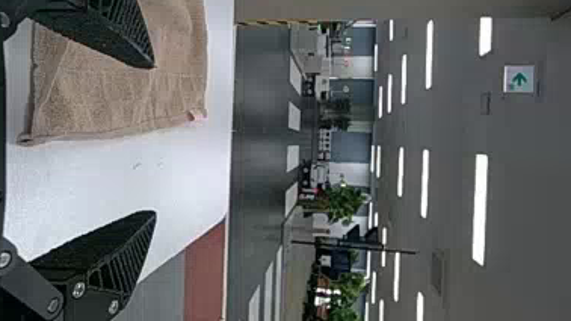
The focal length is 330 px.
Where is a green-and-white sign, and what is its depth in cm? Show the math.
Position in the image: (518, 74)
Opposite edges: (503, 79), (533, 79)
Size in the image = 533 - 503 = 30 px
True size ≈ 23.7 cm
Depth = focal length * true size / size in the image = 330 * 23.7 / 30 = 260.7 cm
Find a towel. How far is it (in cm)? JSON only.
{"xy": [100, 99], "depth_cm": 30.1}
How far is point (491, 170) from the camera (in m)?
3.555
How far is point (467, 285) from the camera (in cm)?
404.1
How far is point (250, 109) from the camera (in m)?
3.938
